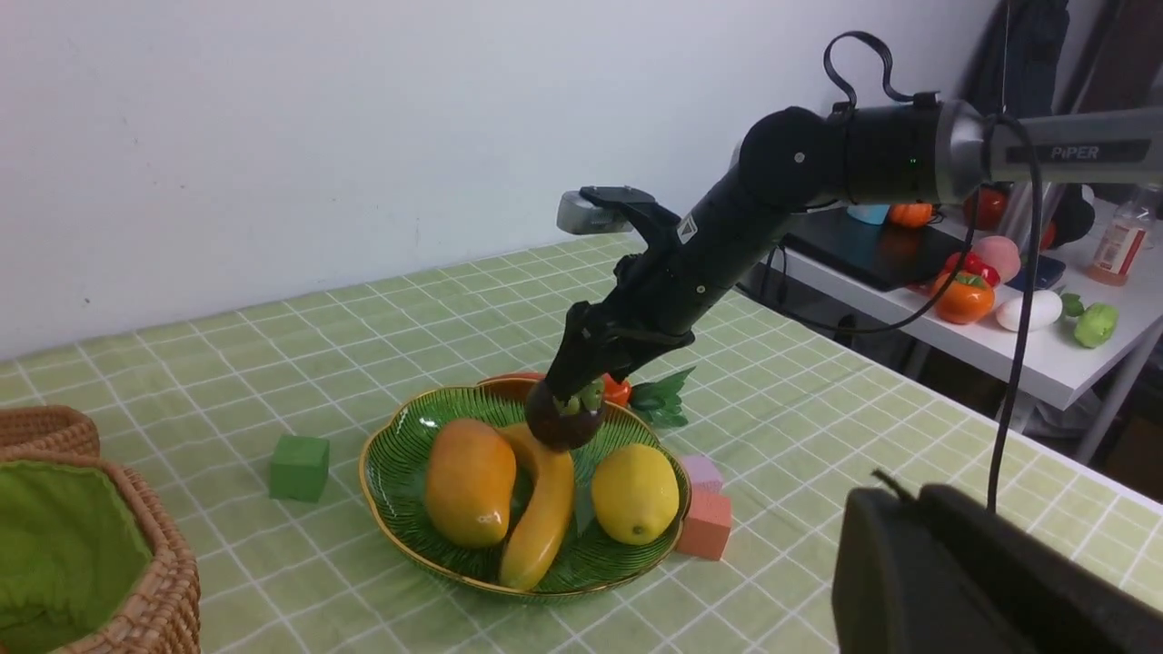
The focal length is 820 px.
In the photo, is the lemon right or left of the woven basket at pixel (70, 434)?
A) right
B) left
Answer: A) right
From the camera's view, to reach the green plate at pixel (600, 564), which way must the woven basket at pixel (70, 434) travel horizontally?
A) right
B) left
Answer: A) right
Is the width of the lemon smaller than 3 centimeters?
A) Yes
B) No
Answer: B) No
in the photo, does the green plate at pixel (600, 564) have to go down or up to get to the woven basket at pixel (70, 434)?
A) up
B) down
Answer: A) up
